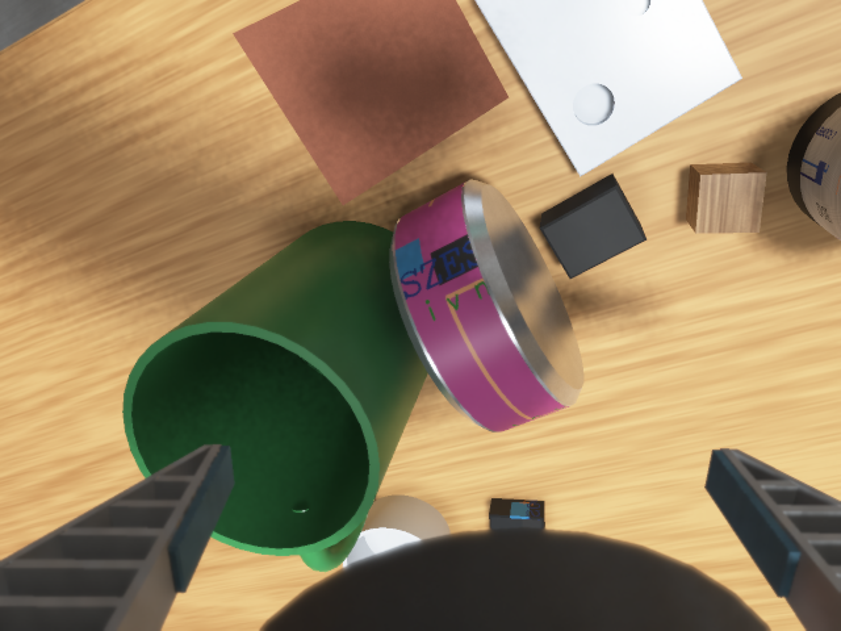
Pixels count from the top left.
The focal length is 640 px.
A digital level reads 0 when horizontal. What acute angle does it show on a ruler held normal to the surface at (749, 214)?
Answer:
90°
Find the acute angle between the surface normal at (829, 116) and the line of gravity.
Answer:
89°
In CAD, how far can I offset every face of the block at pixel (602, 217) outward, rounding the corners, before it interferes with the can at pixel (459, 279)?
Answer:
0.7 cm
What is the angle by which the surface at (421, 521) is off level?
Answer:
86°
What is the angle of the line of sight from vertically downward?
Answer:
26°
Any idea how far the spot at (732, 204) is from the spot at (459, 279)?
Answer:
10.4 cm
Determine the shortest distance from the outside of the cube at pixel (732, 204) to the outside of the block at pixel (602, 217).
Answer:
1.6 cm
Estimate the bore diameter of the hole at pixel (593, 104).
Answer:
1.4 cm
